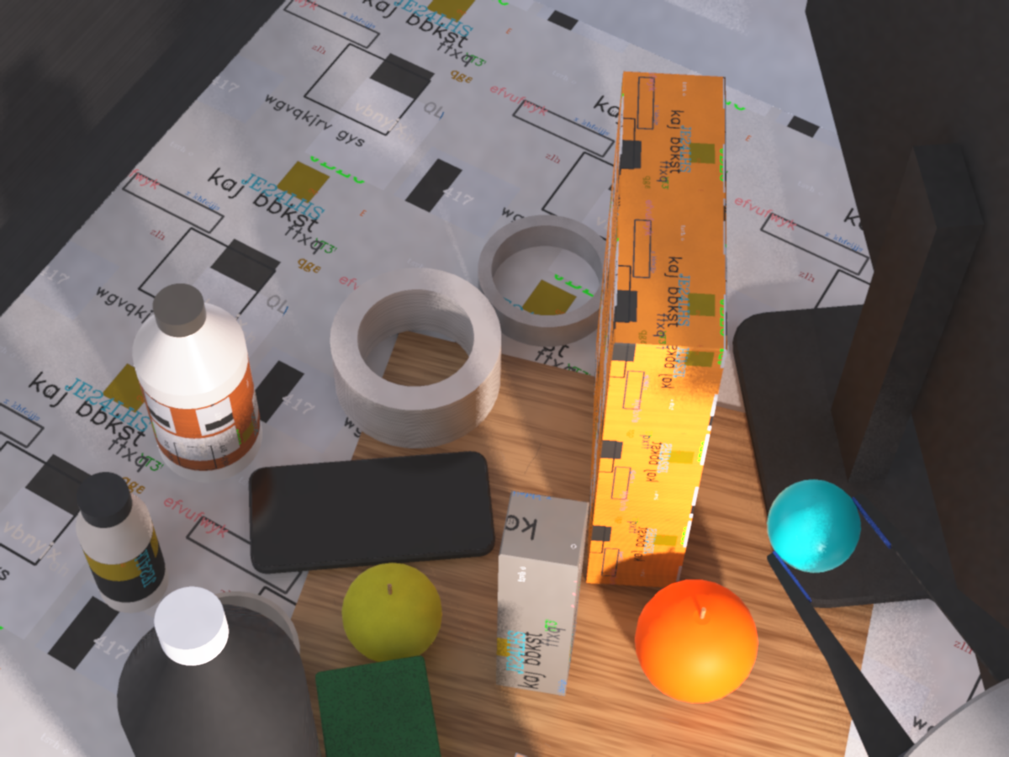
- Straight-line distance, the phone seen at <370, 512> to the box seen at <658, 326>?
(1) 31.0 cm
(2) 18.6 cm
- 1
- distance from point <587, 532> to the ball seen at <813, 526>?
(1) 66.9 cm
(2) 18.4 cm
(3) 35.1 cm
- 3
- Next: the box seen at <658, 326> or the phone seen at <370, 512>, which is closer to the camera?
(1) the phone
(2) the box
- 2
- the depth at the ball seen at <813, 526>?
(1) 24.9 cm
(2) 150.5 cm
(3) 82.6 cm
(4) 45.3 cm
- 3
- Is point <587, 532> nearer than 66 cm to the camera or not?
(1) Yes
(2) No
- 2
